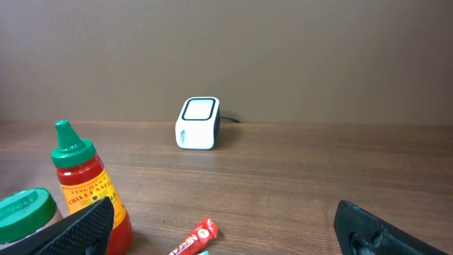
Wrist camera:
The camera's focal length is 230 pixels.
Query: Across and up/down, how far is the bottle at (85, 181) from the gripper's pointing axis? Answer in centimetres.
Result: Left: 14.7 cm, then down: 8.1 cm.
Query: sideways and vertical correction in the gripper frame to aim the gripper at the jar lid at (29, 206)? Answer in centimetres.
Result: Left: 22.9 cm, then down: 12.4 cm.
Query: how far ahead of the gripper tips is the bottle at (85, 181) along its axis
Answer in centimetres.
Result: 12.2 cm.
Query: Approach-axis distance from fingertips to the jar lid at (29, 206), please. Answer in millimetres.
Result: 130 mm.
